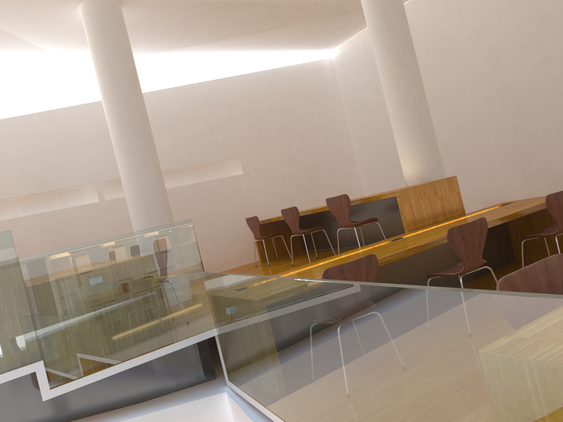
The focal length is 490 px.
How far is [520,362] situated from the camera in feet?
3.42

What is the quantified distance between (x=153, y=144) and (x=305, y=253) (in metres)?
2.78

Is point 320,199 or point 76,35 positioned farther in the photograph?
point 320,199

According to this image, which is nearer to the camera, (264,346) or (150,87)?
(264,346)

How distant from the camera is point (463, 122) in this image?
6614 millimetres

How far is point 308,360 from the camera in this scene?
2.05 m

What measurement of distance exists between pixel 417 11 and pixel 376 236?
3377 mm

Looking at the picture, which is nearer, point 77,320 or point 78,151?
point 77,320

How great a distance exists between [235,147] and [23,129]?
2.95m

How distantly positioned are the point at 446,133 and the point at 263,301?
533cm

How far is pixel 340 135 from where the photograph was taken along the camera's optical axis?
864cm

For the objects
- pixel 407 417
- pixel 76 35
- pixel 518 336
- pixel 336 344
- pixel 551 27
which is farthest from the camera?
pixel 76 35

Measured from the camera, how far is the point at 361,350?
1.64 m

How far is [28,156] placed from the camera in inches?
247

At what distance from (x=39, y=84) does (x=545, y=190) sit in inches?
259

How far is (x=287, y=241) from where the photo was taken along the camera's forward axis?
24.0 ft

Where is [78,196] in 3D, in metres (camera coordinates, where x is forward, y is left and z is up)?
(6.70, 2.78, 0.19)

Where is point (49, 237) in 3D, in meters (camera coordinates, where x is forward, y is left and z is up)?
(6.27, 2.99, -0.34)

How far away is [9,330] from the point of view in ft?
8.94

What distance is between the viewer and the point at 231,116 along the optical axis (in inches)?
302

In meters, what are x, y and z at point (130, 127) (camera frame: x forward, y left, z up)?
(5.03, 1.56, 0.86)

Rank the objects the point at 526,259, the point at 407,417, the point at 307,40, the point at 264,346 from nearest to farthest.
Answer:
the point at 407,417 < the point at 264,346 < the point at 526,259 < the point at 307,40

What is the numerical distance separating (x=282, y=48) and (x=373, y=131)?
202 cm
